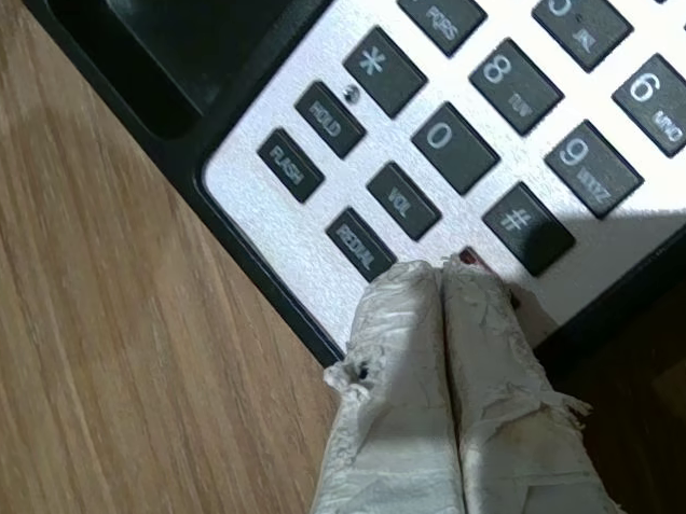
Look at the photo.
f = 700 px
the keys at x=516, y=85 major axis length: 14 millimeters
